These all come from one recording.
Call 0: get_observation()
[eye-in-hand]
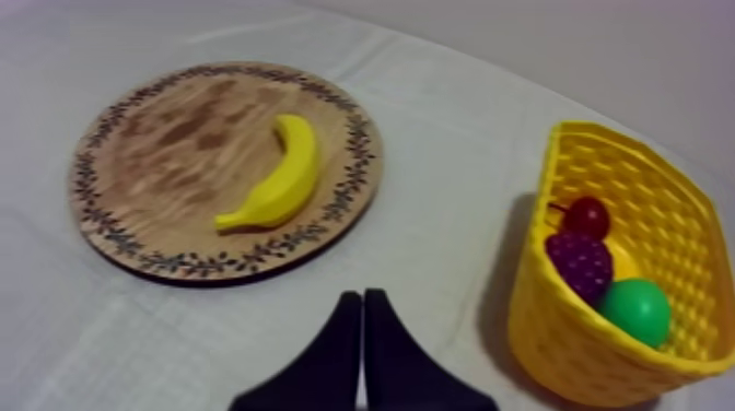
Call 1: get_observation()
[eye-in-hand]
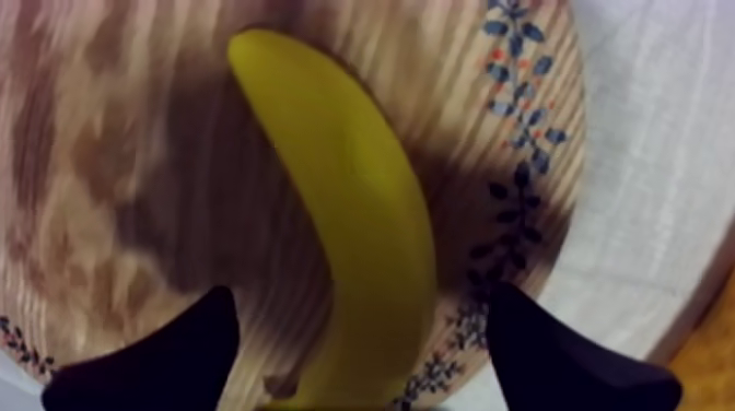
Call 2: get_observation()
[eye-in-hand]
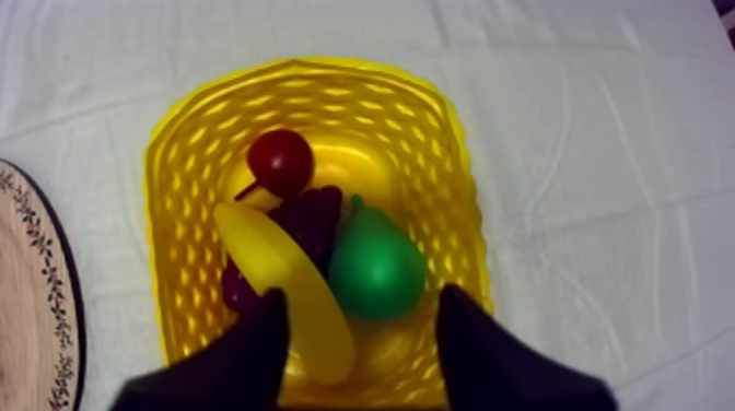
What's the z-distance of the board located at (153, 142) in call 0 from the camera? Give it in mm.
It's roughly 370 mm from the lens.

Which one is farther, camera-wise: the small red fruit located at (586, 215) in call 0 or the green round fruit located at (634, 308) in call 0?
The small red fruit, I'd say.

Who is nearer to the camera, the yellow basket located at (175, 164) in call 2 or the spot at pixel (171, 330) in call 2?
The spot at pixel (171, 330) in call 2, it seems.

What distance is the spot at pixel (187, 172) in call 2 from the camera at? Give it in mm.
It's roughly 245 mm from the lens.

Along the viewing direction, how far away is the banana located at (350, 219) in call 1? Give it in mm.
Around 107 mm.

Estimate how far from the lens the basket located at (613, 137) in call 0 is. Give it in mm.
The depth is 331 mm.

